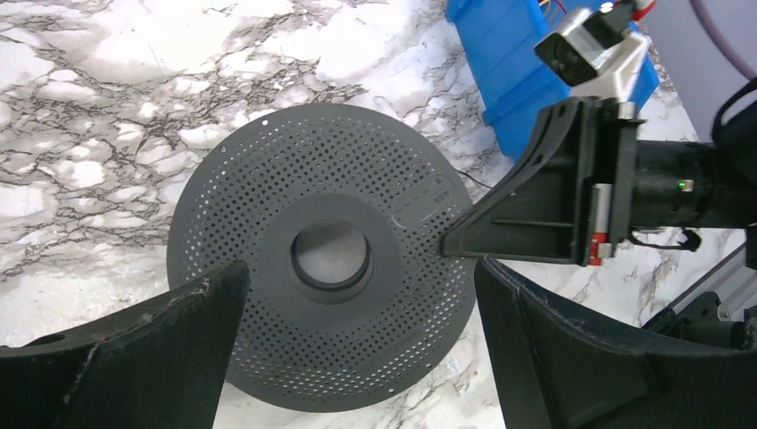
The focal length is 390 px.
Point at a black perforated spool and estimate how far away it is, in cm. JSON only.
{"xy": [327, 161], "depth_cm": 23.8}
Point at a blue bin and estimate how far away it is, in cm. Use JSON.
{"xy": [503, 26], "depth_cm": 40.2}
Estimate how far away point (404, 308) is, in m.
0.26
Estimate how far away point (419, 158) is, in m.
0.25
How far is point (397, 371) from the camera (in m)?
0.26
